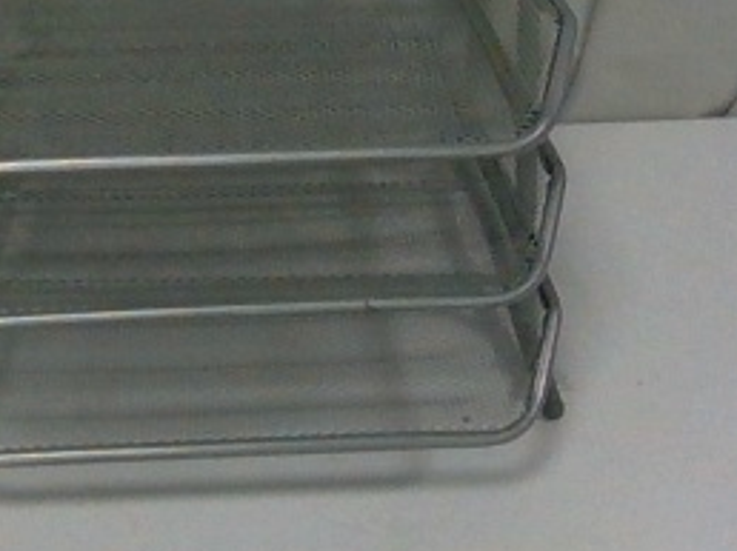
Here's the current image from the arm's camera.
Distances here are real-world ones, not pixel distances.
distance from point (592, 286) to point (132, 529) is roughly 286 millimeters
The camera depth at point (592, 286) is 622 millimeters.
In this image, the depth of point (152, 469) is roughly 488 millimeters.
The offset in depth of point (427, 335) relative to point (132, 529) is 119 millimeters.
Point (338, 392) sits 536 millimeters from the camera.
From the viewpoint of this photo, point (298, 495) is 480 millimeters away.
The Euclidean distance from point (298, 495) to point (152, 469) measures 64 millimeters.
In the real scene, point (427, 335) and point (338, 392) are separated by 64 millimeters, point to point.
